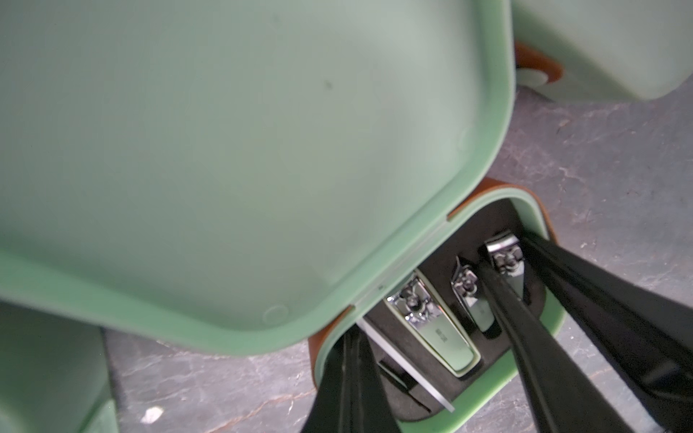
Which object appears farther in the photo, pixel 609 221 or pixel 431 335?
pixel 609 221

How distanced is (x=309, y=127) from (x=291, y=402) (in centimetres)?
11.9

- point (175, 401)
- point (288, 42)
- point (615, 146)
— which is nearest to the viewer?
point (288, 42)

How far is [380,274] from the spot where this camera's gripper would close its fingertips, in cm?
3.5

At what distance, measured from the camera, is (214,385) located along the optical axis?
3.90 inches

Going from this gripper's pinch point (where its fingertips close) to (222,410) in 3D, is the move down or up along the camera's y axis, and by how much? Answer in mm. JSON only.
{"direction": "down", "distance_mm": 30}

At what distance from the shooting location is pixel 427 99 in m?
0.064

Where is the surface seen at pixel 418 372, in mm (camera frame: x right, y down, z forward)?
(33, 71, 113)

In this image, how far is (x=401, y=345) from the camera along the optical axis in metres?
0.106

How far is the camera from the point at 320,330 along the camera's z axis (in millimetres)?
85

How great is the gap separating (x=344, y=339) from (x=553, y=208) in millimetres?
119

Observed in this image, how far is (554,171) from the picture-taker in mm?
114

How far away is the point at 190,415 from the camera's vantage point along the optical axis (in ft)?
0.330

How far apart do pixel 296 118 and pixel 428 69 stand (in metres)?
0.035

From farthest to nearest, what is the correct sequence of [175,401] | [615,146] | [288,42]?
[615,146]
[175,401]
[288,42]

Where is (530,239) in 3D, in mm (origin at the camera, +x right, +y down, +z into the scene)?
(78, 11, 104)

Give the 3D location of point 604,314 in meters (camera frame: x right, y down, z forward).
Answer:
(0.086, 0.033, 0.081)

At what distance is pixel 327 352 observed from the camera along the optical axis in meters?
0.083

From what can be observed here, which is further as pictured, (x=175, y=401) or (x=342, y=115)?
(x=175, y=401)

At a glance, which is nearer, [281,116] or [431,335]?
[281,116]

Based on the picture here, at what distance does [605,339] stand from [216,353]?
0.441ft

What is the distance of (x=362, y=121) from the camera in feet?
0.207

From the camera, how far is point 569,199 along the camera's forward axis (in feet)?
0.407

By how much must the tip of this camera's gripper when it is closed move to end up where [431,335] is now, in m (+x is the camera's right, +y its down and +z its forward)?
(0.037, 0.001, 0.012)

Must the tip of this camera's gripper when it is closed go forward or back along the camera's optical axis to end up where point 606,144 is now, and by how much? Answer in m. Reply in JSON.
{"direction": "forward", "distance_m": 0.024}

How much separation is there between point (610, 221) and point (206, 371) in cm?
22.1

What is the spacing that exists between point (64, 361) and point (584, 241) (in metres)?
0.224
